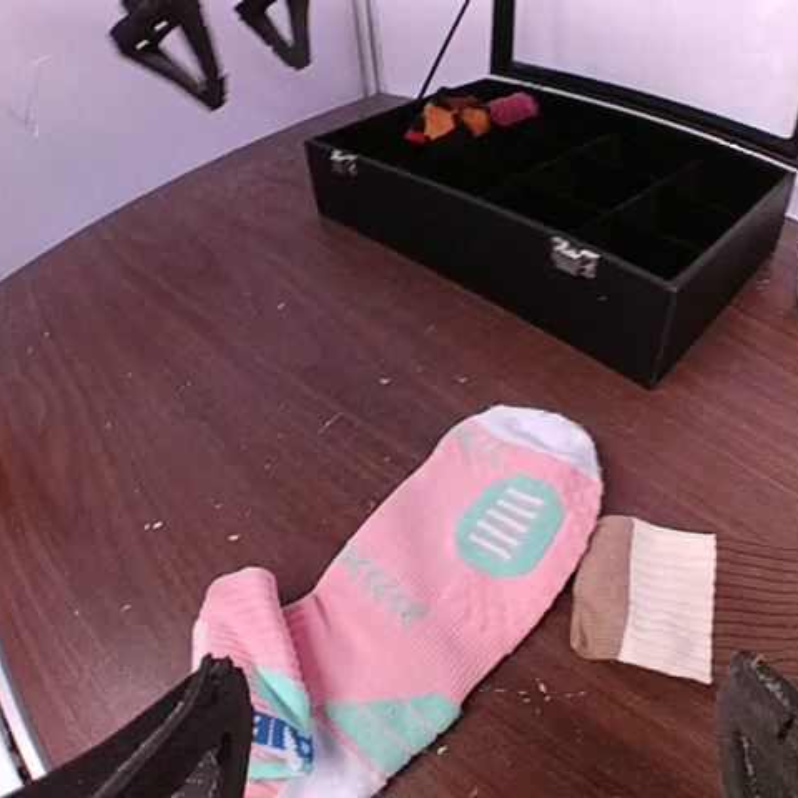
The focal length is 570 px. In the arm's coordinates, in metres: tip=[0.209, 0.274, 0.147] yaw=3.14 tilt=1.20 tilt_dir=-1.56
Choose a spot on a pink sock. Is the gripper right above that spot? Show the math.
Pink sock: pixel (461, 561)
Going straight down, the gripper lands at: (496, 779)
Gap right in the image ≈ -0.012 m
Gap up in the image ≈ 0.097 m
Image right, in the arm's axes = (cos(yaw), sin(yaw)) = (cos(3.14), sin(3.14)) = (-1.000, 0.002)
Image up, in the arm's axes = (-sin(yaw), cos(yaw)) = (-0.002, -1.000)
Move = gap right × image right + gap up × image up = -0.012 × (-1.000, 0.002) + 0.097 × (-0.002, -1.000) = (0.012, -0.097) m
Goal = tip + move = (0.209, 0.274) + (0.012, -0.097) = (0.221, 0.177) m
Length of the move = √(0.012² + (-0.097)²) = 0.098 m
Lined up (within 0.02 m)? 0.098 ≥ 0.02, so no
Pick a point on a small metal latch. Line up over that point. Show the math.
Small metal latch: pixel (581, 261)
Going straight down, the gripper lands at: (496, 779)
Gap right in the image ≈ 0.059 m
Gap up in the image ≈ 0.244 m
Image right, in the arm's axes = (cos(yaw), sin(yaw)) = (cos(3.14), sin(3.14)) = (-1.000, 0.002)
Image up, in the arm's axes = (-sin(yaw), cos(yaw)) = (-0.002, -1.000)
Move = gap right × image right + gap up × image up = 0.059 × (-1.000, 0.002) + 0.244 × (-0.002, -1.000) = (-0.059, -0.244) m
Goal = tip + move = (0.209, 0.274) + (-0.059, -0.244) = (0.150, 0.030) m
Length of the move = √((-0.059)² + (-0.244)²) = 0.251 m
Lined up before the move (within 0.02 m)? 0.251 ≥ 0.02, so no
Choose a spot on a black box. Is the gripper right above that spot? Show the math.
Black box: pixel (614, 225)
Going straight down, the gripper lands at: (496, 779)
Gap right in the image ≈ 0.096 m
Gap up in the image ≈ 0.321 m
Image right, in the arm's axes = (cos(yaw), sin(yaw)) = (cos(3.14), sin(3.14)) = (-1.000, 0.002)
Image up, in the arm's axes = (-sin(yaw), cos(yaw)) = (-0.002, -1.000)
Move = gap right × image right + gap up × image up = 0.096 × (-1.000, 0.002) + 0.321 × (-0.002, -1.000) = (-0.097, -0.321) m
Goal = tip + move = (0.209, 0.274) + (-0.097, -0.321) = (0.112, -0.047) m
Length of the move = √((-0.097)² + (-0.321)²) = 0.335 m
Lined up (within 0.02 m)? 0.335 ≥ 0.02, so no
